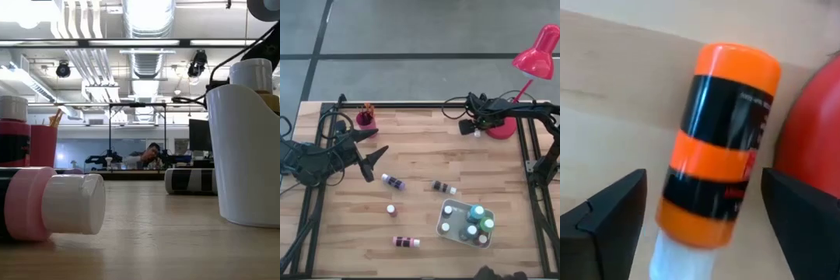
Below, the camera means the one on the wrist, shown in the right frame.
1. Do you think the point at <794, 151> or the orange paint bottle at <720, 140> is closer to the camera?
the orange paint bottle at <720, 140>
2. distance camera the point at <811, 162>
0.107 meters
3. Measure how far the orange paint bottle at <720, 140> and the point at <736, 56> are from each other.
0.029 meters
4. Checking: how far is the point at <734, 180> from the point at <576, 53>?
0.093 meters
5. Based on this photo, what's the distance between the point at <811, 162> and the point at <794, 151>?
0.009 meters
6. Next, the distance between the point at <677, 191> and the point at <702, 61>.
0.049 meters
7. Guess how far the point at <702, 61> is from the lens.
0.094 meters
8. is the point at <576, 53> more distant from the lens than the point at <677, 191>
True or false?
true
